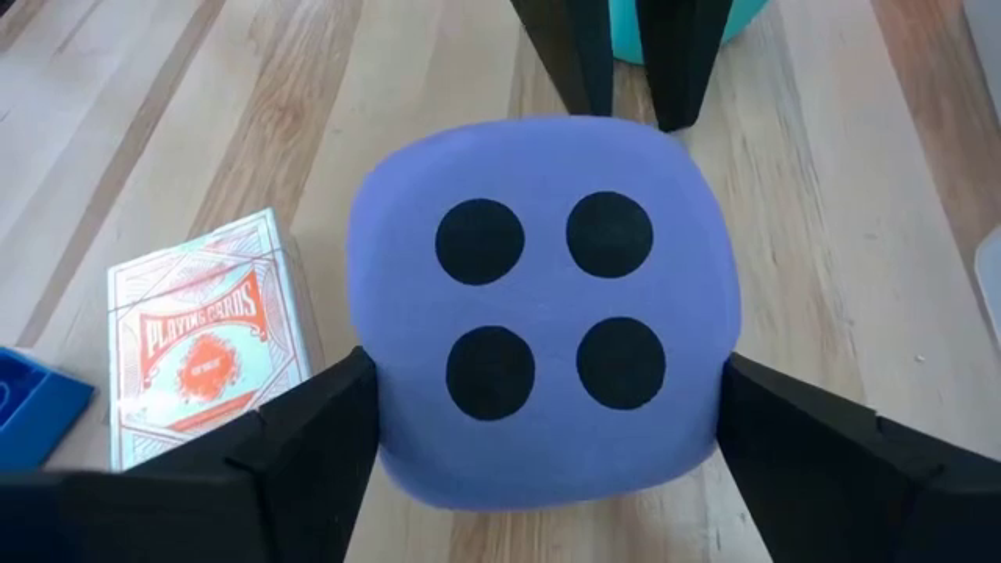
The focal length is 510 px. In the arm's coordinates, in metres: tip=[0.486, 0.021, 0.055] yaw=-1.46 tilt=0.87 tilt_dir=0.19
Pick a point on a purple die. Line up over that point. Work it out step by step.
Purple die: pixel (543, 290)
Spot straight below the gripper: (550, 370)
Error right in the picture ≈ -0.001 m
Error up in the picture ≈ 0.009 m
Picture right, in the arm's axes = (cos(yaw), sin(yaw)) = (cos(-1.46), sin(-1.46)) = (0.111, -0.994)
Picture up, in the arm's axes = (-sin(yaw), cos(yaw)) = (0.994, 0.111)
Move = error right × picture right + error up × picture up = -0.001 × (0.111, -0.994) + 0.009 × (0.994, 0.111) = (0.009, 0.002) m
Goal = tip + move = (0.486, 0.021) + (0.009, 0.002) = (0.495, 0.023) m
Distance to move = √(0.009² + 0.002²) = 0.009 m
Lined up to begin with (within 0.02 m)? 0.009 < 0.02, so yes
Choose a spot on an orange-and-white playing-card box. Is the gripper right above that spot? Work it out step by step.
Orange-and-white playing-card box: pixel (207, 319)
Spot straight below the gripper: (550, 370)
Error right in the picture ≈ -0.120 m
Error up in the picture ≈ 0.039 m
Picture right, in the arm's axes = (cos(yaw), sin(yaw)) = (cos(-1.46), sin(-1.46)) = (0.111, -0.994)
Picture up, in the arm's axes = (-sin(yaw), cos(yaw)) = (0.994, 0.111)
Move = error right × picture right + error up × picture up = -0.120 × (0.111, -0.994) + 0.039 × (0.994, 0.111) = (0.025, 0.124) m
Goal = tip + move = (0.486, 0.021) + (0.025, 0.124) = (0.511, 0.145) m
Distance to move = √(0.025² + 0.124²) = 0.126 m
Lined up (within 0.02 m)? 0.126 ≥ 0.02, so no
